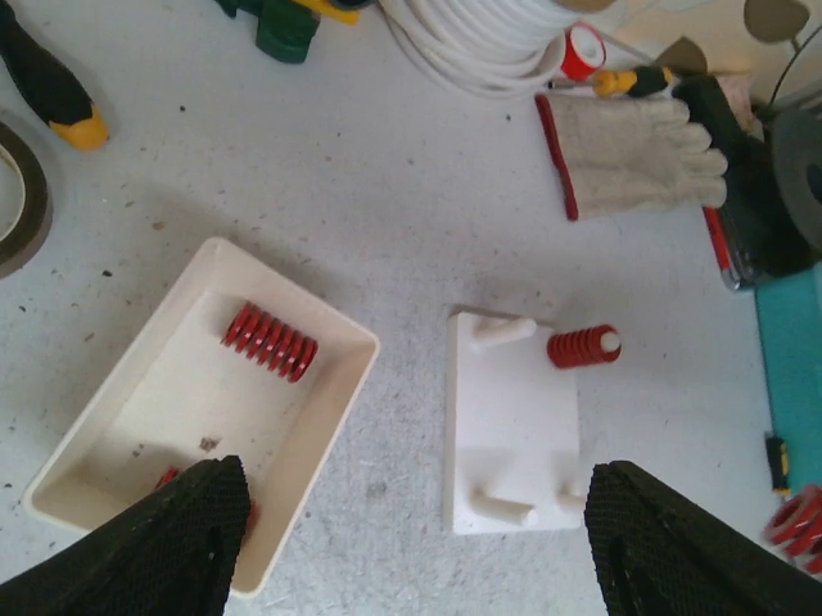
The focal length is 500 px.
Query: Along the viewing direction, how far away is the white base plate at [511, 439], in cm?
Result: 38.0 cm or so.
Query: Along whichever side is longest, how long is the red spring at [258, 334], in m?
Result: close to 0.051 m
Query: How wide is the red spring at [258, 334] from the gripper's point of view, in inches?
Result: Somewhere near 1.1 in.
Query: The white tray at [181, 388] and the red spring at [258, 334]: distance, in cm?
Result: I get 5.5 cm.
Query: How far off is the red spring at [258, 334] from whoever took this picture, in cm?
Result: I'd say 29.4 cm.
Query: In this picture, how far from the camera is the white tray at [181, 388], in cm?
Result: Maybe 29.2 cm.
